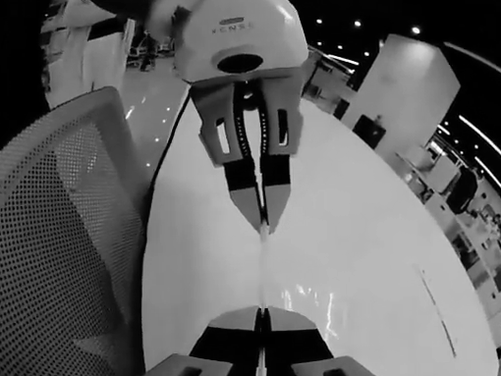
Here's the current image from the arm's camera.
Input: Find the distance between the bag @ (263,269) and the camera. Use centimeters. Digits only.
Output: 24.8
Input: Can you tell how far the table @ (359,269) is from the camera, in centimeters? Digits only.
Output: 30.6
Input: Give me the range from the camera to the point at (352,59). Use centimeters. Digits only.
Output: 376.1
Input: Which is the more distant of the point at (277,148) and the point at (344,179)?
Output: point at (344,179)
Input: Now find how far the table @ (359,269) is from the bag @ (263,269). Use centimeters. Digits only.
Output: 18.6
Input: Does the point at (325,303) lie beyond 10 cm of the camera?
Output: yes
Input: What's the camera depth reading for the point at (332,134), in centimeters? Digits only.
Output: 100.1
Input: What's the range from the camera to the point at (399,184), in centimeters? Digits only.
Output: 89.2
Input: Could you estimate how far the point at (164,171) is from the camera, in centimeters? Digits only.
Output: 32.5
